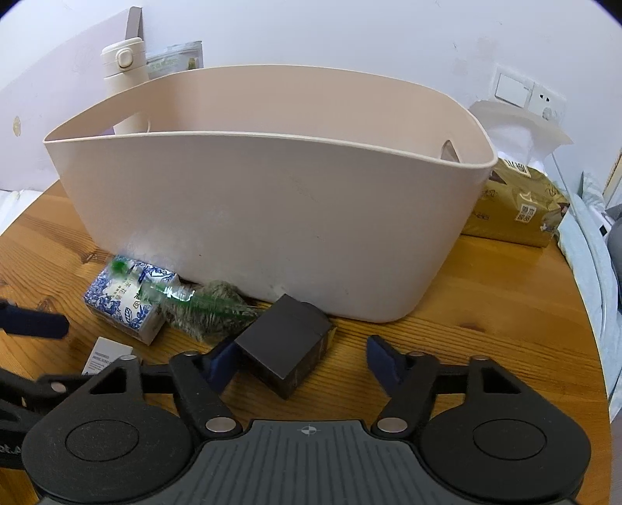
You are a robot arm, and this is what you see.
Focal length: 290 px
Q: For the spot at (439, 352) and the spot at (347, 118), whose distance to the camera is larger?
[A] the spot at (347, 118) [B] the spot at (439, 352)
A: [A] the spot at (347, 118)
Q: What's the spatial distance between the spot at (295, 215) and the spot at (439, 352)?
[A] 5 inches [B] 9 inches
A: [A] 5 inches
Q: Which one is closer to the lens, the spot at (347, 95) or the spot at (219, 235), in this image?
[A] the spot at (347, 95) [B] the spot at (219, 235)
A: [B] the spot at (219, 235)
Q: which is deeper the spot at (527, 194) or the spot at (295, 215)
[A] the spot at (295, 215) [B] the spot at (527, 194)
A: [B] the spot at (527, 194)
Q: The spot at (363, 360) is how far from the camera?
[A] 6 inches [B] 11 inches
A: [A] 6 inches
